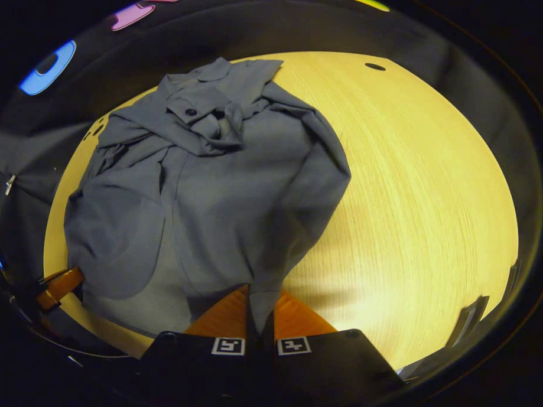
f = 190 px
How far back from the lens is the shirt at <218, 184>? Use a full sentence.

The z-distance from the camera to the shirt at <218, 184> is 7.2 in.

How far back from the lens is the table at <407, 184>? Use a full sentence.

The z-distance from the camera to the table at <407, 184> is 6.5 in.

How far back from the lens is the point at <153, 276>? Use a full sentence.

The z-distance from the camera to the point at <153, 276> is 5.9 in.

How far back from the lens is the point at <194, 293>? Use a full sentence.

The z-distance from the camera to the point at <194, 293> is 5.4 in.

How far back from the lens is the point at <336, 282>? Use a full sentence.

The z-distance from the camera to the point at <336, 282> is 5.5 in.

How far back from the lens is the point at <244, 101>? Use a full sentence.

The z-distance from the camera to the point at <244, 101> is 9.1 in.

